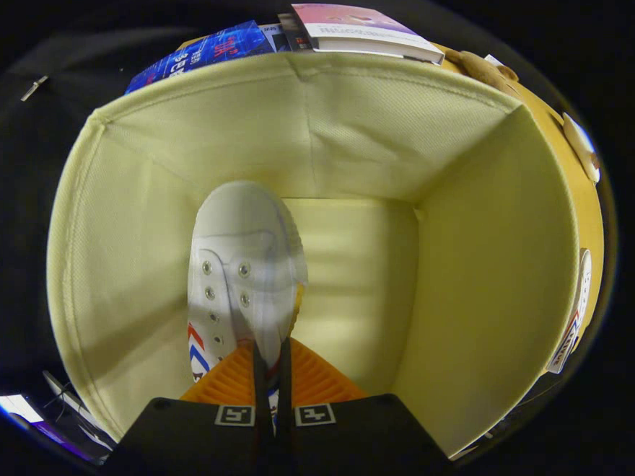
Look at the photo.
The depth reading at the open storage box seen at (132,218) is 112 mm.
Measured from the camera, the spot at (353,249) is 214 mm away.
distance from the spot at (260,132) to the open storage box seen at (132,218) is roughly 98 mm
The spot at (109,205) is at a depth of 92 mm.
